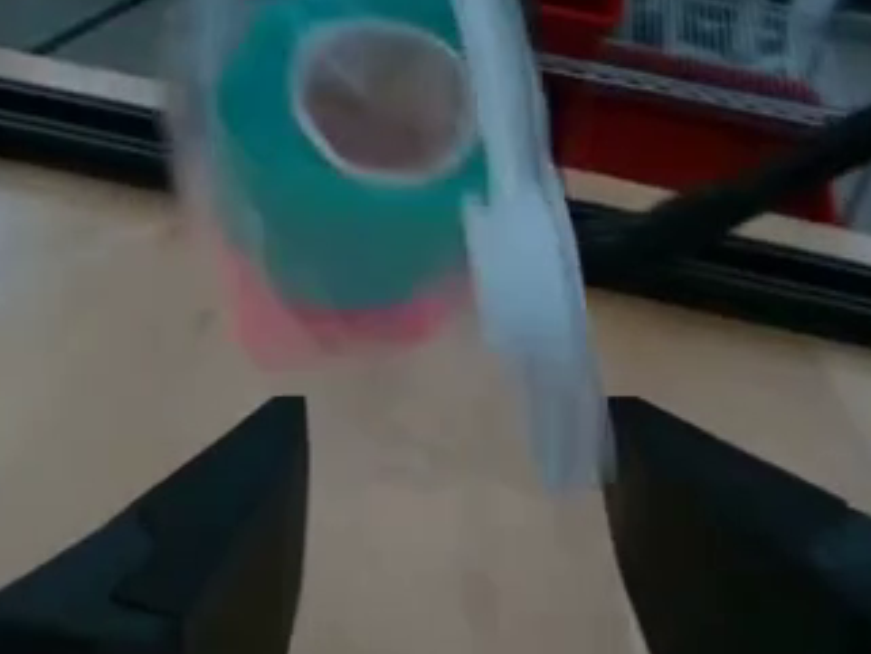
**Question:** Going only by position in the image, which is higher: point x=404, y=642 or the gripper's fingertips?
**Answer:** The gripper's fingertips

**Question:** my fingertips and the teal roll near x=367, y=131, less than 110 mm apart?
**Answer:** Yes

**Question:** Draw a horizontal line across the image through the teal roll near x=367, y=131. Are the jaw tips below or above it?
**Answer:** Below

